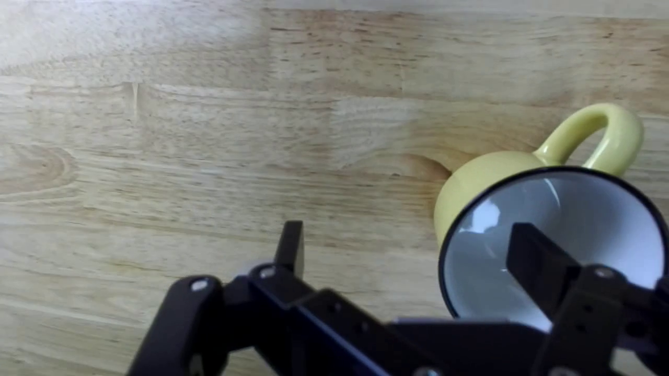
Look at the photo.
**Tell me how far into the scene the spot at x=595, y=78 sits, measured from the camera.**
About 0.227 meters.

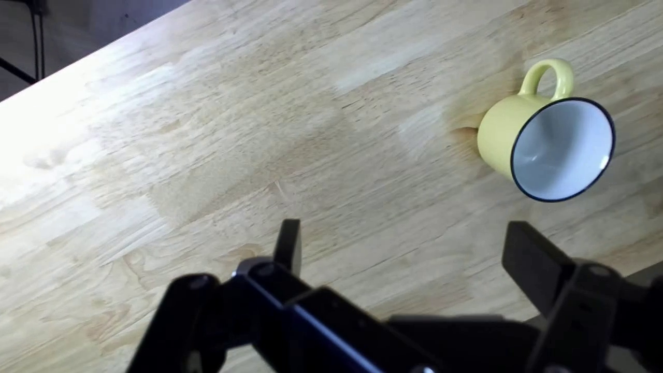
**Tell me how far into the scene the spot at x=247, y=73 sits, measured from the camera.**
About 0.376 meters.

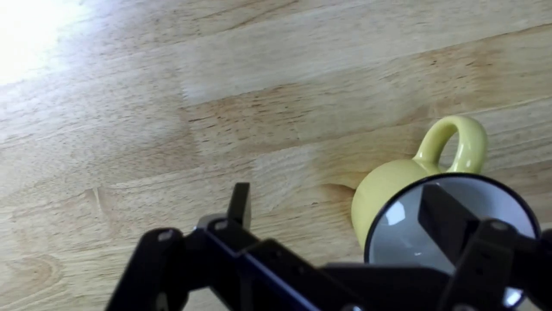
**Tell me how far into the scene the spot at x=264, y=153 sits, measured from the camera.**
About 0.264 meters.

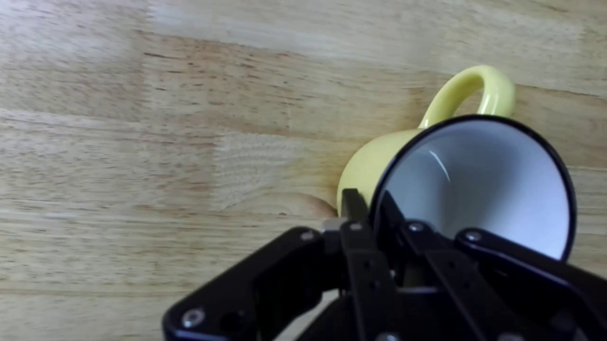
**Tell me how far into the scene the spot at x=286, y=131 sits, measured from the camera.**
About 0.219 meters.

